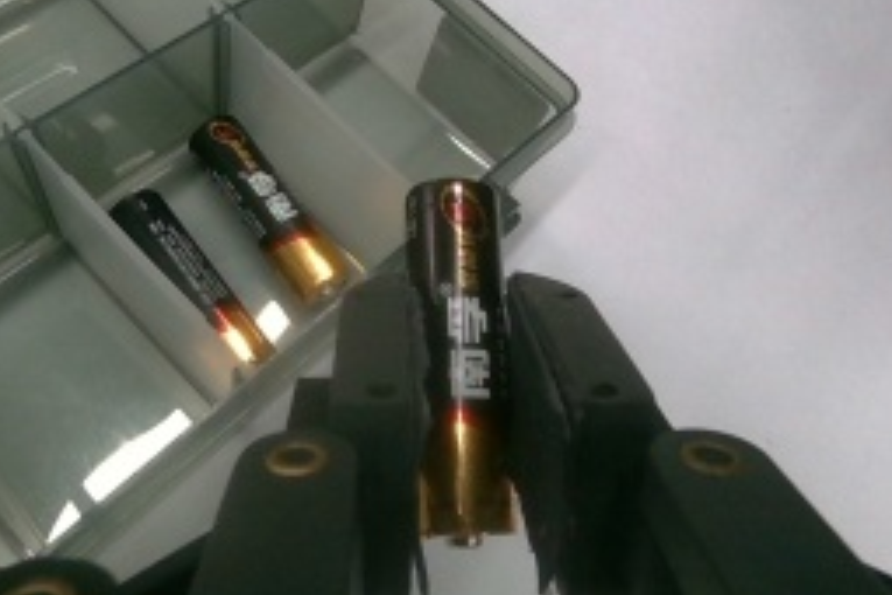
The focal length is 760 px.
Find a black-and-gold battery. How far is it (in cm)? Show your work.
Pixel: (452, 264)
Endpoints: (450, 179), (470, 543)
Size in pixels = √((470 − 450)² + (543 − 179)²) = 365 px
True size ≈ 4.3 cm
Depth = focal length × true size / size in pixels = 760 × 4.3 / 365 = 9.0 cm
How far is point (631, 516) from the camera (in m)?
0.07
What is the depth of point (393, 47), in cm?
20.3
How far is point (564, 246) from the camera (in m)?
0.20
